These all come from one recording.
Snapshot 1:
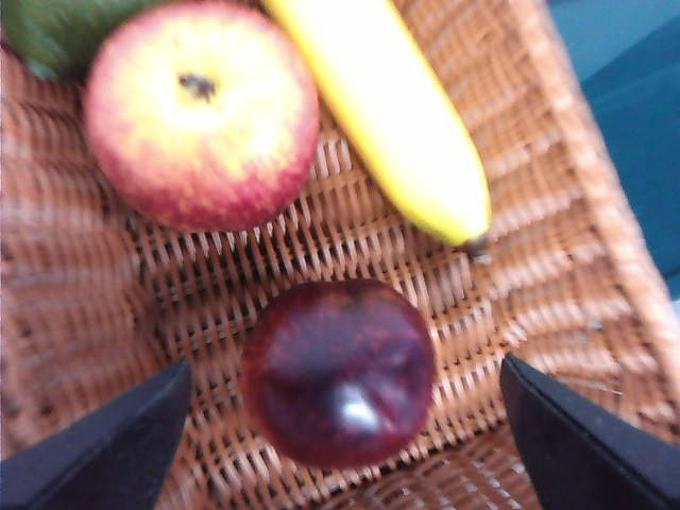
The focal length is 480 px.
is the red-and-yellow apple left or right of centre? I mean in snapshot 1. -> left
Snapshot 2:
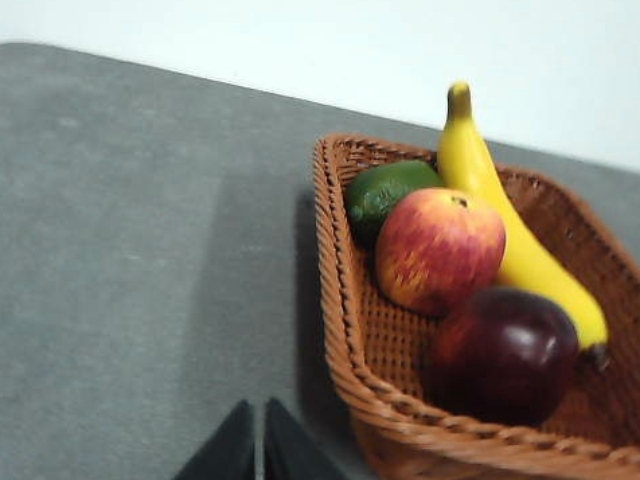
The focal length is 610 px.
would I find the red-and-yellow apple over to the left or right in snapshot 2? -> right
